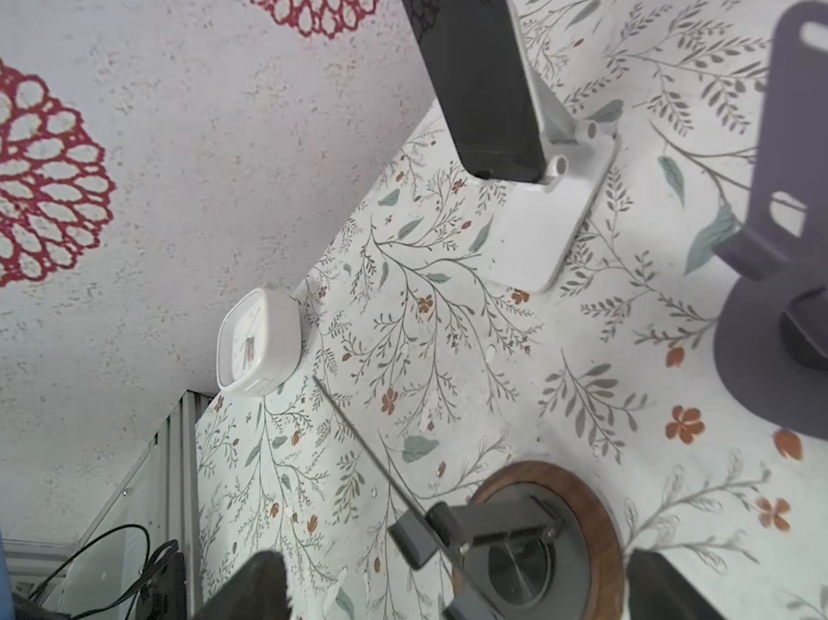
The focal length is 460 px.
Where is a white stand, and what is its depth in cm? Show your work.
Location: (542, 213)
Endpoints: (525, 290), (572, 119)
Span in pixels = √((572 - 525)² + (290 - 119)²) = 177 px
Real span ≈ 10.9 cm
Distance from the camera = focal length · real span / span in pixels = 460 · 10.9 / 177 = 28.3 cm
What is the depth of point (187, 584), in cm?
42.4
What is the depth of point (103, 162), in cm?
45.5
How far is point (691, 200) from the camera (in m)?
0.258
